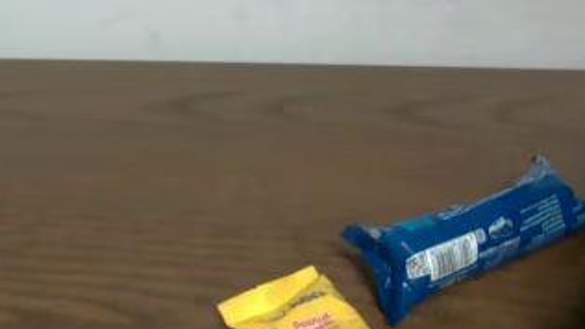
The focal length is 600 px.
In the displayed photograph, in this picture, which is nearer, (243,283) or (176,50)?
(243,283)

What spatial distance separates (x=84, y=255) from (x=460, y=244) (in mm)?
210

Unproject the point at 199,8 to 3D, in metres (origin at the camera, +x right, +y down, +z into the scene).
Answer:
(-0.091, -0.150, 0.570)

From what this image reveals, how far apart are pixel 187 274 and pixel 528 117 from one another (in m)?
0.343

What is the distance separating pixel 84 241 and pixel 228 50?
29.9cm

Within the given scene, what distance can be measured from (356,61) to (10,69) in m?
0.339

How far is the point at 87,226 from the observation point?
0.362m

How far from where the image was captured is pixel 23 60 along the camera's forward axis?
56.8 cm

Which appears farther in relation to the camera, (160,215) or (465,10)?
(465,10)

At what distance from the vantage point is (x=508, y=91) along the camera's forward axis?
58.0 cm

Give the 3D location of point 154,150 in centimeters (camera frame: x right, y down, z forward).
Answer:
(-10.4, -1.0, 44.3)

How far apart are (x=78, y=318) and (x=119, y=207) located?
0.316ft

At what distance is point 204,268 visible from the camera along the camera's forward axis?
0.341 metres

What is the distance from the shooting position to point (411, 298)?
1.042ft

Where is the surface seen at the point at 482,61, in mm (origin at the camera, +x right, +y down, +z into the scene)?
(189, -104, 630)

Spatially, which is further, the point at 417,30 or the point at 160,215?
the point at 417,30

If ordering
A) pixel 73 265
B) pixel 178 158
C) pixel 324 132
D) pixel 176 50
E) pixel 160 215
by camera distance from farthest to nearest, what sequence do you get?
pixel 176 50 > pixel 324 132 > pixel 178 158 > pixel 160 215 > pixel 73 265

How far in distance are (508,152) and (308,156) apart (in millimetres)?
157

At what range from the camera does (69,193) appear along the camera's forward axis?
391 millimetres

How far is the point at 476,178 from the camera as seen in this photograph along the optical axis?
0.445 meters

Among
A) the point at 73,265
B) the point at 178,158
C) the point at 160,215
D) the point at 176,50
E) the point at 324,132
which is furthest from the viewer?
the point at 176,50

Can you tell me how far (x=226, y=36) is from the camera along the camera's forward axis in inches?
23.13

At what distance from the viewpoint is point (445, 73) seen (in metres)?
0.610
